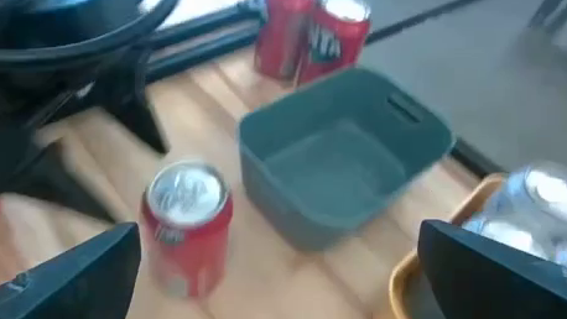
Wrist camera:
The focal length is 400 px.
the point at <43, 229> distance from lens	35.4 cm
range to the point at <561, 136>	204.3 cm
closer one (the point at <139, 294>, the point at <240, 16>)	The point at <139, 294>
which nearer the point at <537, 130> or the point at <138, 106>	The point at <138, 106>
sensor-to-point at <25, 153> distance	18.7 cm
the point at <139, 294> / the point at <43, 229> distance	11.3 cm
